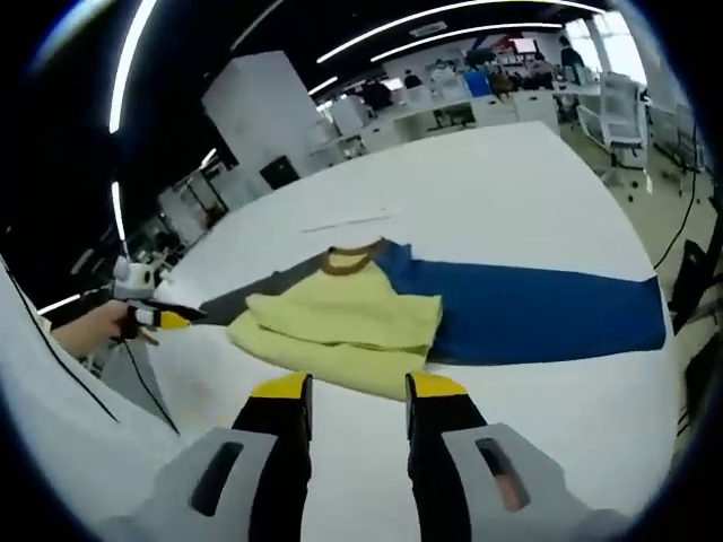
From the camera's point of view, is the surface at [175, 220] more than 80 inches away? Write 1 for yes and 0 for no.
1
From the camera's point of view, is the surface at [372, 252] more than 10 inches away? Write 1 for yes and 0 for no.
1
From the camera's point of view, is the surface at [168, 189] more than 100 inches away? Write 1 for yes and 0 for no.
1
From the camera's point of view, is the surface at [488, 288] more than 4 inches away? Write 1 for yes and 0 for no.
1
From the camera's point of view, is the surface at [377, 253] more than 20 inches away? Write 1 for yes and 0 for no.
0
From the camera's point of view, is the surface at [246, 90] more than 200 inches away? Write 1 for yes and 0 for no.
0
